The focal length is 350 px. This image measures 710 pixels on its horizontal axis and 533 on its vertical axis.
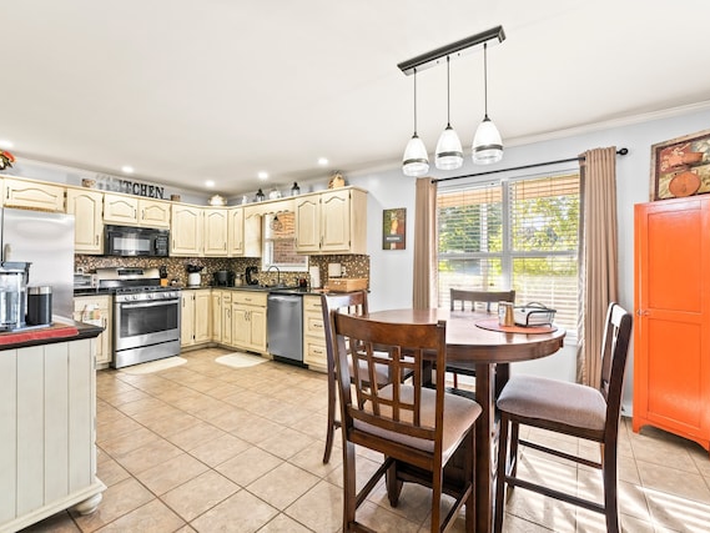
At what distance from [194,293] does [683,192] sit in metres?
5.49

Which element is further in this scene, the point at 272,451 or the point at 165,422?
the point at 165,422

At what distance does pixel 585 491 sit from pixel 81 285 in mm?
5319

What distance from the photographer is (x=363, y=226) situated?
4319mm

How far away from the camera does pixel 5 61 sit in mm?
2190

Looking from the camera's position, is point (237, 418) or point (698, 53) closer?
point (698, 53)

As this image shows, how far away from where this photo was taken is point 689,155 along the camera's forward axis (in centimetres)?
247

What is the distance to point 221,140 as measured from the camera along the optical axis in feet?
11.6

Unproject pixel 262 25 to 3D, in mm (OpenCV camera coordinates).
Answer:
(-476, -1246, 1833)

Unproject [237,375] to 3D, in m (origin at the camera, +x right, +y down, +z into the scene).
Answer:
(-1.32, 1.22, 4.00)

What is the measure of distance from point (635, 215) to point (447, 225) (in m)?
1.67

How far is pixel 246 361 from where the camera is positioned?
4.58 m

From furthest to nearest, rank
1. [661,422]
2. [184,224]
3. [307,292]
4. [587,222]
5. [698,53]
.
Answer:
[184,224] → [307,292] → [587,222] → [661,422] → [698,53]

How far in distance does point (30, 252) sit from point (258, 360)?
2.57 metres

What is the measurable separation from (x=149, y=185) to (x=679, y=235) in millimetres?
5972

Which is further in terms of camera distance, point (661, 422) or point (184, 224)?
point (184, 224)

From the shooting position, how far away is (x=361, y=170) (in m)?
4.44

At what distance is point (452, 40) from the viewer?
1.90 m

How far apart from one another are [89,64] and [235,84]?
2.75 feet

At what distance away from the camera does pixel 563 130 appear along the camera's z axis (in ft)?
10.1

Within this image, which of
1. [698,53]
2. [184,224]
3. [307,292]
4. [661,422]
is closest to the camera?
[698,53]

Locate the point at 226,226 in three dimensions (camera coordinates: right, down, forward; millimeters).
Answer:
(-1998, -622, 5546)

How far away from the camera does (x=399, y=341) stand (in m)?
1.24
